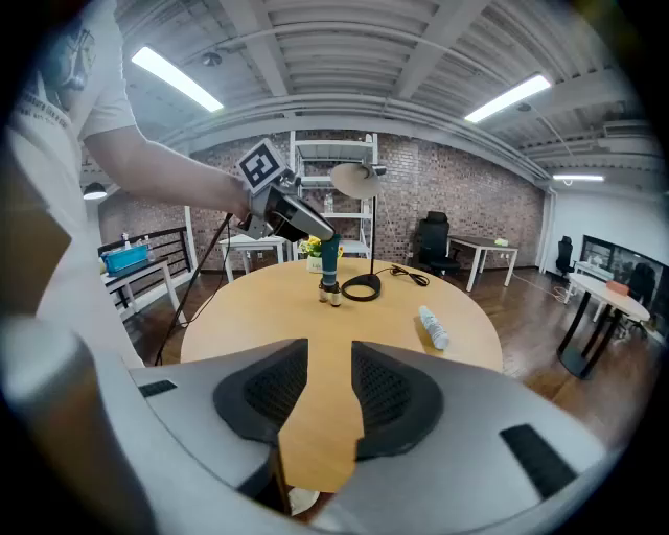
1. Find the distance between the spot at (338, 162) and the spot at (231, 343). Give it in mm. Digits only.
2569
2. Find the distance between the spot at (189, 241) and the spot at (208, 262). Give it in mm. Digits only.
548
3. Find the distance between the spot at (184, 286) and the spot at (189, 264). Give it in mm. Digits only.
585
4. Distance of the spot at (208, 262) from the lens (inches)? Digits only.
105.1
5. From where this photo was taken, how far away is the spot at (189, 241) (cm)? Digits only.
238.1
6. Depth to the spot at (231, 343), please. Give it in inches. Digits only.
12.6
